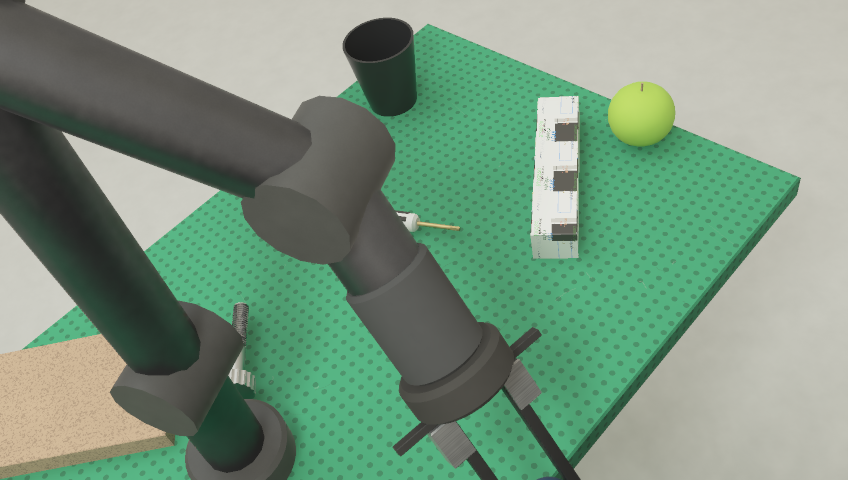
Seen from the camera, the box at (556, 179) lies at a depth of 87.3 centimeters.
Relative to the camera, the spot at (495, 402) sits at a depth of 76.4 centimeters.
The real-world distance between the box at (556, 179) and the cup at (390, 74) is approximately 24.2 centimeters.
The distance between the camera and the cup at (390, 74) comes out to 98.0 centimeters.
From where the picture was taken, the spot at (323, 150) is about 49.4 centimeters away.
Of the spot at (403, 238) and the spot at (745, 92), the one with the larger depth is the spot at (745, 92).
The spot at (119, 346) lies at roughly 58.1 centimeters from the camera.
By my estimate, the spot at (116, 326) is 56.1 centimeters from the camera.
